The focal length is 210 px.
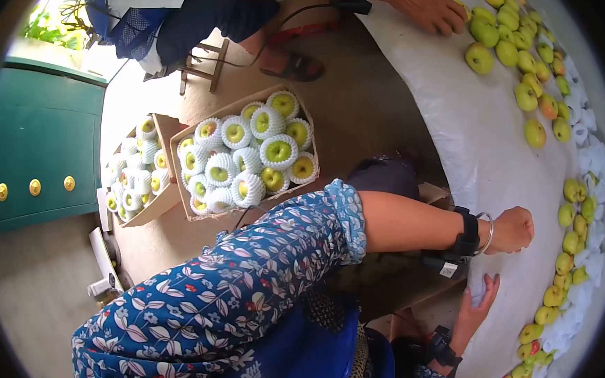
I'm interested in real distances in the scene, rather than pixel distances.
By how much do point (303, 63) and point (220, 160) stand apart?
47.0 cm

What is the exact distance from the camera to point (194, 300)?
0.091 m

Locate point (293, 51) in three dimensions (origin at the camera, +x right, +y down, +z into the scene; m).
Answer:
(-0.032, -0.516, 0.677)

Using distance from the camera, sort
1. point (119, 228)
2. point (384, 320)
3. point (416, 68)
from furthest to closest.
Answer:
point (119, 228), point (384, 320), point (416, 68)

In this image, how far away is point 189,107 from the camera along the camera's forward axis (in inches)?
31.89

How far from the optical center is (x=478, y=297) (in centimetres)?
26.9

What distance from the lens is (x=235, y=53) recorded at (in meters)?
0.764

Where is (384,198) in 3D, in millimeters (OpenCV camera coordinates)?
(89, 10, 221)

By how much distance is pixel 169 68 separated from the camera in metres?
0.577

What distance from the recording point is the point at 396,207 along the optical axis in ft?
0.697

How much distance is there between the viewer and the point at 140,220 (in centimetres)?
72.0

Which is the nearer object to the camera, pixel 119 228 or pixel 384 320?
pixel 384 320

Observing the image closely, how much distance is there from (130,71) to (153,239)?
1004 mm

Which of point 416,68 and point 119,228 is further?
point 119,228

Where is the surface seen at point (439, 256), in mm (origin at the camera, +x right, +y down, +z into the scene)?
(173, 84, 219)

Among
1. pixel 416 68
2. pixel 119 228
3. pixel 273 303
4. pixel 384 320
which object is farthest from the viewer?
pixel 119 228

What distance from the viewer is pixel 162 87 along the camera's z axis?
74.7cm

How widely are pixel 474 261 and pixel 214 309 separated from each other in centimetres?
40.4

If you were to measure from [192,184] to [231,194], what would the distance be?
0.130 metres

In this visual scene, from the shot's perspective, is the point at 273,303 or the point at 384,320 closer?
the point at 273,303

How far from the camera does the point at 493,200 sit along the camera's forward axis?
0.870 feet

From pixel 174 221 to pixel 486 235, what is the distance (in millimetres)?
1062

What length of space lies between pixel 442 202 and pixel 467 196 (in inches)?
6.53
